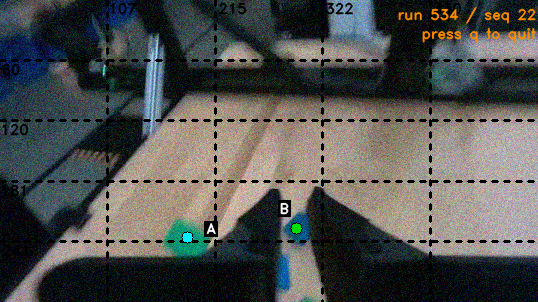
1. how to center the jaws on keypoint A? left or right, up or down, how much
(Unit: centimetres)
Left 9.2 centimeters, down 11.6 centimeters.
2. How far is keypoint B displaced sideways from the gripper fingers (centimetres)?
Right 1.5 centimeters.
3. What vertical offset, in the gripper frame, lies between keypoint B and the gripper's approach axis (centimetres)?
Down 10.9 centimeters.
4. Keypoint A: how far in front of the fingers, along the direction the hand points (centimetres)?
About 12.3 centimeters.
